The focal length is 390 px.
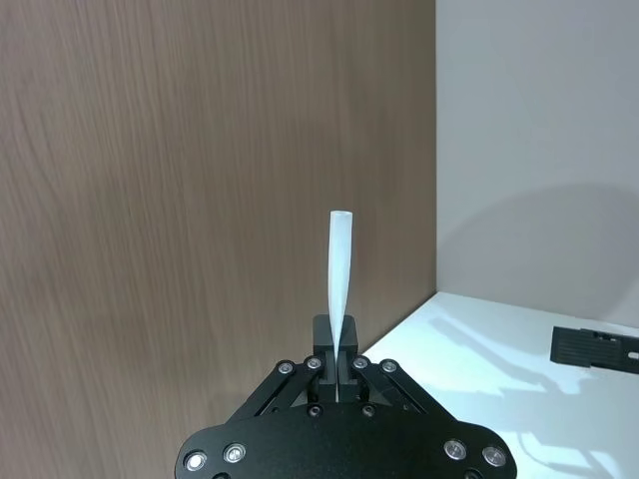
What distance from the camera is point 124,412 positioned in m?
0.333

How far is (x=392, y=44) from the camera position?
1.904 ft

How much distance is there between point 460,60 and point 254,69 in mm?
437

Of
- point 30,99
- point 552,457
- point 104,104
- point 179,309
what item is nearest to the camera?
point 30,99

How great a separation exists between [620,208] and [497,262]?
209mm

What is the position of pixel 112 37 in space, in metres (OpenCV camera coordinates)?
(-0.153, -0.151, 0.288)

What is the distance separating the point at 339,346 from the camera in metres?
0.162

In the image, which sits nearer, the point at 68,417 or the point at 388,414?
the point at 388,414

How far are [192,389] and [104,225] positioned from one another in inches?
7.22

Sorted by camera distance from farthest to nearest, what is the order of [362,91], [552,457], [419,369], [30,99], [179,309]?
1. [419,369]
2. [362,91]
3. [552,457]
4. [179,309]
5. [30,99]

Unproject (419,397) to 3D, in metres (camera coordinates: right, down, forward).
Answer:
(0.038, 0.059, 0.147)

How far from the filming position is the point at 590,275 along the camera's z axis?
65.2cm

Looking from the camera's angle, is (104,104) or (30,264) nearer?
(30,264)

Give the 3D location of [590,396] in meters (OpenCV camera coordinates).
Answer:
(0.340, 0.195, 0.487)

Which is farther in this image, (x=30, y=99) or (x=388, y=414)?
(x=30, y=99)

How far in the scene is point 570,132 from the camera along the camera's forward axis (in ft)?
1.982

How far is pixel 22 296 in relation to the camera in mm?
265

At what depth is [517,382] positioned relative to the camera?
0.525 m

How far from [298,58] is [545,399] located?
0.510 meters

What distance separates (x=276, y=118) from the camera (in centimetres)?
42.3

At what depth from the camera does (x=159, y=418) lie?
359mm

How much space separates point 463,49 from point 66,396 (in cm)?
72.2

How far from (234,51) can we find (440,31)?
459 millimetres
